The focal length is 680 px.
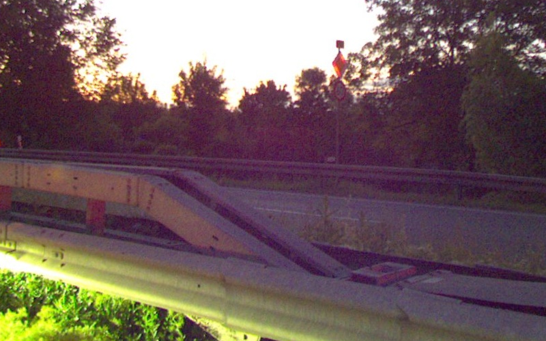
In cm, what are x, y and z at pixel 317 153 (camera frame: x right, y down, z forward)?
(225, -93, 3536)

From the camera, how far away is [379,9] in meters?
36.4

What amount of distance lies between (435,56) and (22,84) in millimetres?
19541

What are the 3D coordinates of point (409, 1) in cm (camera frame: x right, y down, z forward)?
(723, -869, 3550)

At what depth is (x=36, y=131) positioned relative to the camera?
35.2 m

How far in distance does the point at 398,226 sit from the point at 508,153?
33.1ft

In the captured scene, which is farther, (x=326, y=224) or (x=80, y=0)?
(x=80, y=0)

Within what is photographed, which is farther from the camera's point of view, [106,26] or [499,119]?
[106,26]

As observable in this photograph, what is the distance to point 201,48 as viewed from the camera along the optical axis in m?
42.4

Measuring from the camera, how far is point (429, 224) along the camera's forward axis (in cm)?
1178

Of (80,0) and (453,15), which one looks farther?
(80,0)

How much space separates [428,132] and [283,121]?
821 cm

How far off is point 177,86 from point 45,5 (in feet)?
32.7

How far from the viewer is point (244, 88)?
77369 mm

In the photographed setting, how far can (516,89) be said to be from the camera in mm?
18973

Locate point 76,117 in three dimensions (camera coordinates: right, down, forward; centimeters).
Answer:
(-1022, -269, 3513)

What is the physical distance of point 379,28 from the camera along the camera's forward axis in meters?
34.6

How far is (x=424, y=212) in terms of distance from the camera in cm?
1416

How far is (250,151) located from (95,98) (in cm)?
966

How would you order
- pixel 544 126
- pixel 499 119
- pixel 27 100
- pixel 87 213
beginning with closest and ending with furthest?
pixel 87 213 → pixel 544 126 → pixel 499 119 → pixel 27 100

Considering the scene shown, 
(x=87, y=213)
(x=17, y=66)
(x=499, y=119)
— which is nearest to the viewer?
(x=87, y=213)

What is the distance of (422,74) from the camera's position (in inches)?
1254

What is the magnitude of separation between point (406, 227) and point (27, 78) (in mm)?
29857
